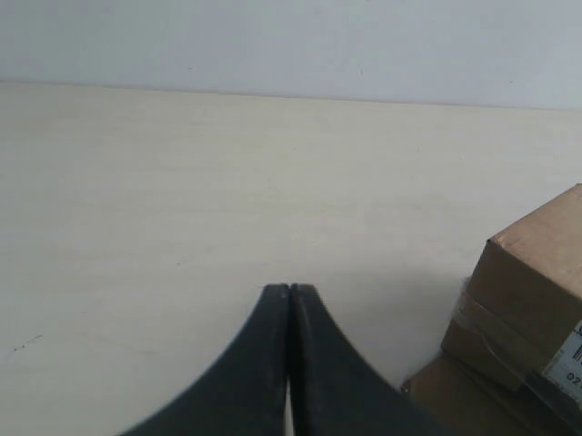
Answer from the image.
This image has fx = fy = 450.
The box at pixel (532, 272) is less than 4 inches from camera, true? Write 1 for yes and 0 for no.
0
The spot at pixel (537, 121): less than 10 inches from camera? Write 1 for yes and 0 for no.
0
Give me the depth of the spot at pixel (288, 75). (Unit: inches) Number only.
26.7
